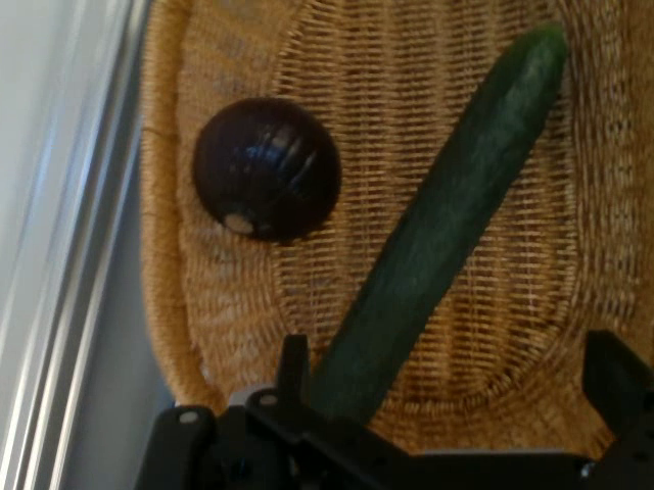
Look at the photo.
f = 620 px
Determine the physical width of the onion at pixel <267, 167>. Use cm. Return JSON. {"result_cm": 7.8}
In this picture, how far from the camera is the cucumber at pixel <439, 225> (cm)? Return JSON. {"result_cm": 29.3}
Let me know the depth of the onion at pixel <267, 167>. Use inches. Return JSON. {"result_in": 12.0}
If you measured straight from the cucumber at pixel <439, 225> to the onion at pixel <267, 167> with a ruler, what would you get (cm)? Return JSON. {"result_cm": 8.9}
